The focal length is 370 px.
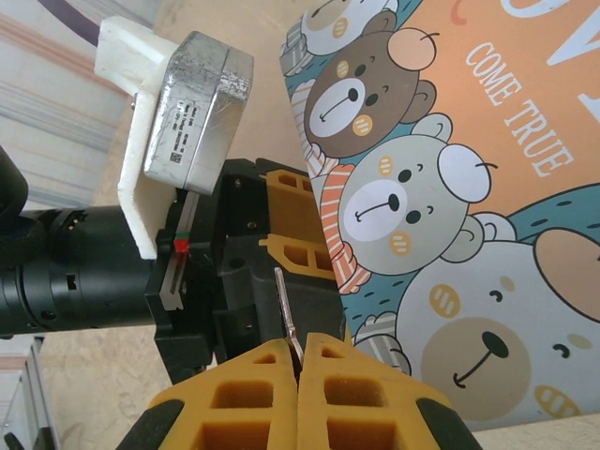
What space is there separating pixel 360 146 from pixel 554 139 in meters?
0.06

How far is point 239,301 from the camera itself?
0.438 feet

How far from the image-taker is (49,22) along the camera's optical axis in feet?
1.84

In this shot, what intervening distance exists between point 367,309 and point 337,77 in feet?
0.29

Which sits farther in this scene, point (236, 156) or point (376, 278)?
point (236, 156)

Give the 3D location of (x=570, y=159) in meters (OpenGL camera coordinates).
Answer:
(0.062, 0.014, -0.083)

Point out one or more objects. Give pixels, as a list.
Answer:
- key (287, 309)

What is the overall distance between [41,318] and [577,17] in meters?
0.20

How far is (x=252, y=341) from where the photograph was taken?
5.82 inches

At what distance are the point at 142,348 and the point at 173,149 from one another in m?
0.32

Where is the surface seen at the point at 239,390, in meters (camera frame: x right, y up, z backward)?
(-0.012, -0.033, -0.073)

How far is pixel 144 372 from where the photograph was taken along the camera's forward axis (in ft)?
1.13

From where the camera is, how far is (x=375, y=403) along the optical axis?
7.1 centimetres

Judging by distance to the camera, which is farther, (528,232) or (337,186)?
(337,186)

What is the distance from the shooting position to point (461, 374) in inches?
3.49

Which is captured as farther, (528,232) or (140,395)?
(140,395)

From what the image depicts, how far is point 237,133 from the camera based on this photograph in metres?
0.33

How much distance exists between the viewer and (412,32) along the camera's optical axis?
0.407 feet
